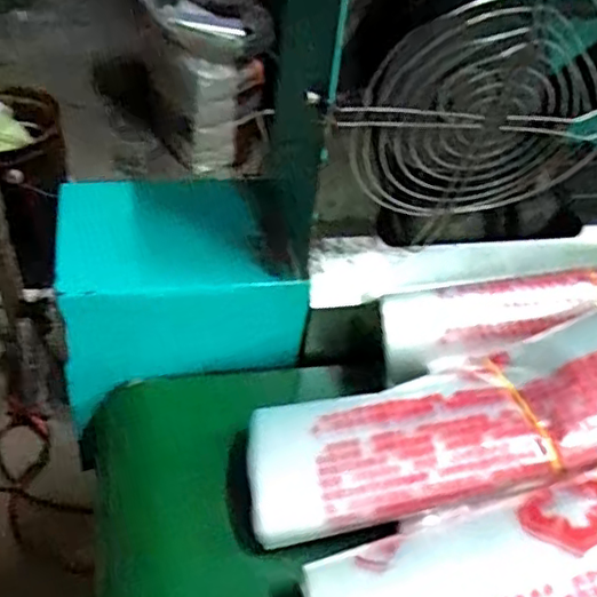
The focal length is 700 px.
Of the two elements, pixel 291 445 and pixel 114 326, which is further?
pixel 114 326

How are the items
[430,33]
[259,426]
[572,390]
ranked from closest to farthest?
[430,33]
[572,390]
[259,426]

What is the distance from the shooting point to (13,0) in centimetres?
207.4

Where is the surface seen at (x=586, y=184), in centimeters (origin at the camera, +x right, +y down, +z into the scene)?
(23.8, -9.4, 57.3)

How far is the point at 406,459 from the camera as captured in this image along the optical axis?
40.7 centimetres

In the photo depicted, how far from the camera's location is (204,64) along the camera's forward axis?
5.504 feet

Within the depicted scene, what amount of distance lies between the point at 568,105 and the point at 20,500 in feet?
3.406

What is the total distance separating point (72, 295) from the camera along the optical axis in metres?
0.454

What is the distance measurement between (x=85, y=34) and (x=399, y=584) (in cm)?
234.0

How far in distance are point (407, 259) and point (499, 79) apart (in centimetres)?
16.0

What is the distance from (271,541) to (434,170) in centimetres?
24.4

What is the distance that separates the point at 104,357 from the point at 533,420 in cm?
28.9

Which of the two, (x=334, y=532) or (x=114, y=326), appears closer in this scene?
(x=334, y=532)

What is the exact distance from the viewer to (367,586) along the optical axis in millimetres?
371

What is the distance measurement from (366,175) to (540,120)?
11.1 cm

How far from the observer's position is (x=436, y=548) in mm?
373

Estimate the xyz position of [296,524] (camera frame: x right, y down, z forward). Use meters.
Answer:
(-0.001, 0.130, 0.411)

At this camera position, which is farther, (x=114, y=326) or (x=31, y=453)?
(x=31, y=453)

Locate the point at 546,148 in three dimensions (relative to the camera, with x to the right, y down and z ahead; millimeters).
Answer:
(159, -97, 445)

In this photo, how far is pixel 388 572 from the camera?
0.372 metres

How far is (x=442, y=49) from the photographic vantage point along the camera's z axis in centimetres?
36.3

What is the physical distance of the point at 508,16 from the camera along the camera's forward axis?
0.358 metres

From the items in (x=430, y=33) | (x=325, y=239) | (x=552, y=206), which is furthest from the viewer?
(x=552, y=206)
